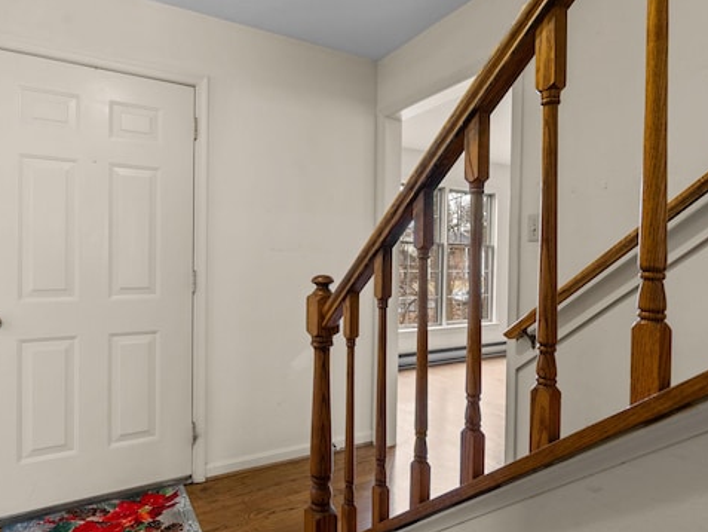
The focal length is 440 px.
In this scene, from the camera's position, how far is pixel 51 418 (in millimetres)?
1999

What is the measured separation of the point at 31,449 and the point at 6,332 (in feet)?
1.84

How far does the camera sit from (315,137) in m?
2.75

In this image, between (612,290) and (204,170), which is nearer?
(612,290)

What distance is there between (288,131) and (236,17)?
66cm

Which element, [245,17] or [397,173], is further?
[397,173]

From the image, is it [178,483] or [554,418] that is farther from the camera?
[178,483]

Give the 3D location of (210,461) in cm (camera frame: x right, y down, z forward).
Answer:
(-81, 109, 241)

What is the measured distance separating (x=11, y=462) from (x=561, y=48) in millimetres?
2548

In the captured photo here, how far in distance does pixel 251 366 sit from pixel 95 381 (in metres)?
0.81

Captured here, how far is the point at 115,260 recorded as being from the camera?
2.16m

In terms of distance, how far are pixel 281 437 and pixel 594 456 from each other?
2285mm

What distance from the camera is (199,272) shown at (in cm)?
237

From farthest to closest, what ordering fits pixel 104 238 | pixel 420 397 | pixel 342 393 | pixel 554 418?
pixel 342 393 → pixel 104 238 → pixel 420 397 → pixel 554 418

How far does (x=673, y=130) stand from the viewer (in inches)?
60.8

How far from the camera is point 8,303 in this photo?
6.27ft

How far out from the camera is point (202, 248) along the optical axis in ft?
7.79

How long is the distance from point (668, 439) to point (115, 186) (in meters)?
2.32

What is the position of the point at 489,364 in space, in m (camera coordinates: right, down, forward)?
(1.59, 1.18, 5.41)

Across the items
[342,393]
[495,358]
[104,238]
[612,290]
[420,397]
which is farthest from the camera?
[495,358]

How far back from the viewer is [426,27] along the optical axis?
8.45ft

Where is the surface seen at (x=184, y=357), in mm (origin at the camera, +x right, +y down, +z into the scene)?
(-922, 495, 2341)

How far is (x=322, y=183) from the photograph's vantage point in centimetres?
279
